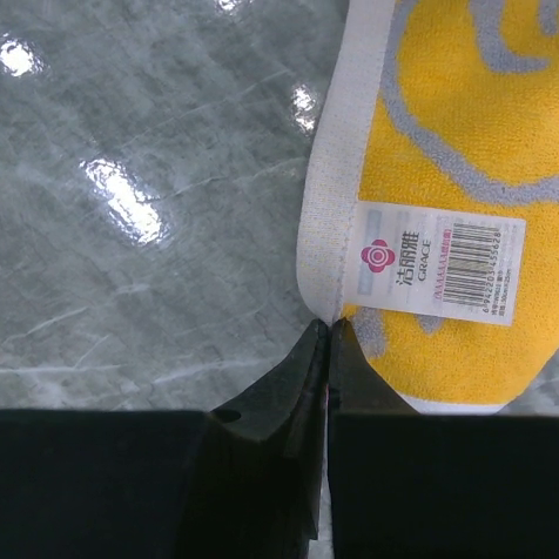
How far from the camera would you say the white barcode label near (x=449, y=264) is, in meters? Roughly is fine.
approximately 0.16 m
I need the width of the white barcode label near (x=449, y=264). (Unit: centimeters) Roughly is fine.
approximately 4 cm
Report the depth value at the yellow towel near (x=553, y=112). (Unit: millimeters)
approximately 149 mm
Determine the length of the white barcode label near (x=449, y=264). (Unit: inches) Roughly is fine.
approximately 2 in
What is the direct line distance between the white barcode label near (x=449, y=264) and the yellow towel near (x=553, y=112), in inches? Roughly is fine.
approximately 2 in
